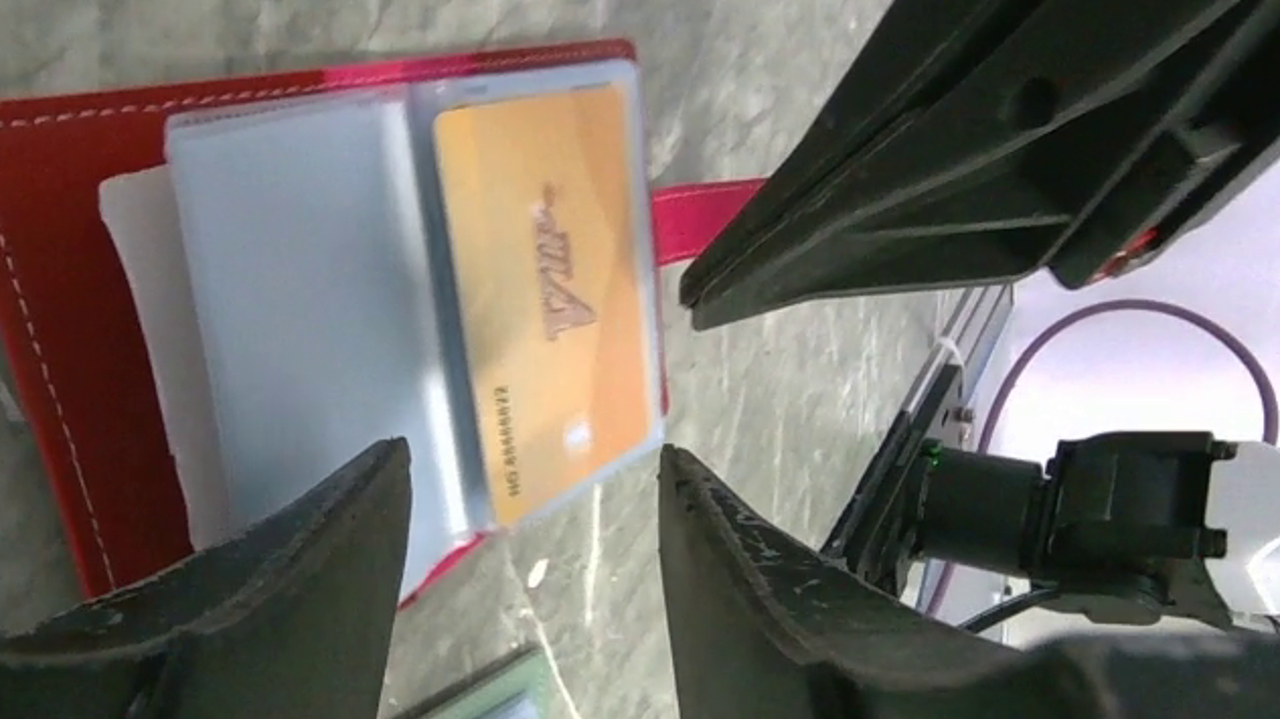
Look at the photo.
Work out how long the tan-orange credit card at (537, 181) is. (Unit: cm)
8.5
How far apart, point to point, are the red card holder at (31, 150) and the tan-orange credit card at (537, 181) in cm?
9.2
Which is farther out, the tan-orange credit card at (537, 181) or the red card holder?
tan-orange credit card
